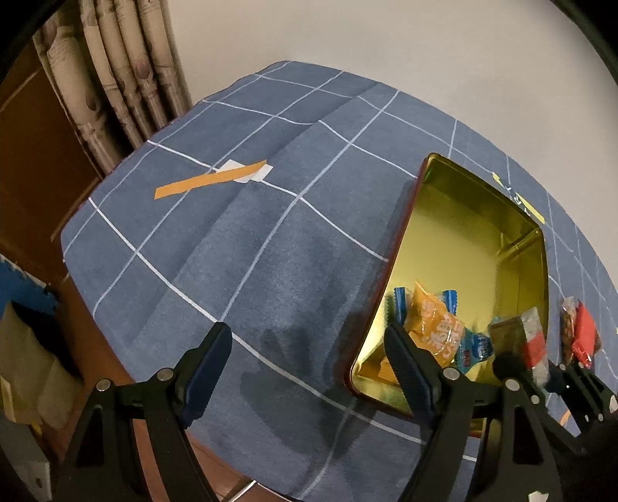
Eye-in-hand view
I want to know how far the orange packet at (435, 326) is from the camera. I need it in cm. Somewhere near 14.3cm.
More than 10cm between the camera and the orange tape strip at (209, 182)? yes
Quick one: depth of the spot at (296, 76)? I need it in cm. That's 35.9cm.
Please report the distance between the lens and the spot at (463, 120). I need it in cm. Somewhere near 32.8cm.
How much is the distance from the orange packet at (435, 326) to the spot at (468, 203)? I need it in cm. Estimated: 17.2cm.
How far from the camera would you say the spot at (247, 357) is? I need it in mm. About 158mm.
